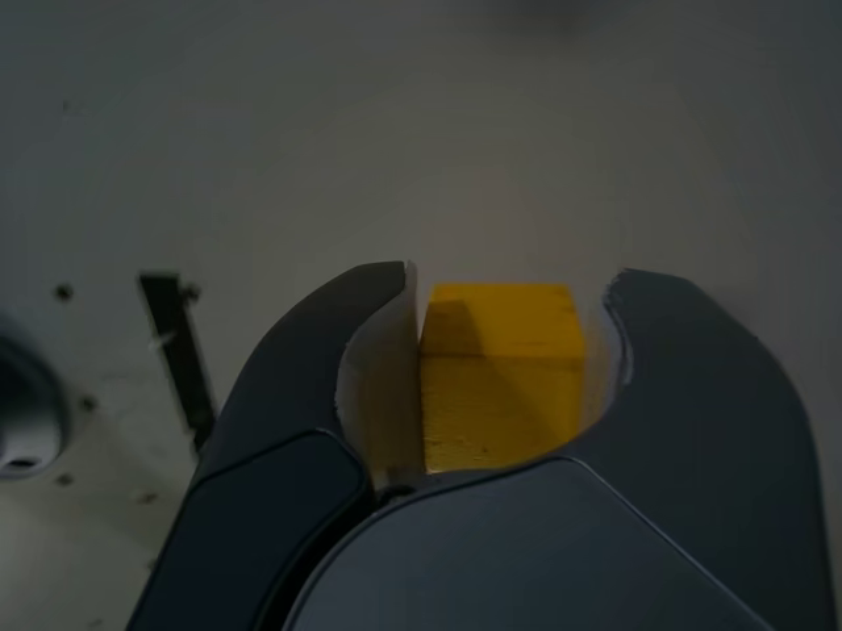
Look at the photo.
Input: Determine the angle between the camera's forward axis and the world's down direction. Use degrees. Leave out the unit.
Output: 29
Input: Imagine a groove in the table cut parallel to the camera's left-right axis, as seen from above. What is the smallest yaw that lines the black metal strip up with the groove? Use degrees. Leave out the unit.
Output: 87
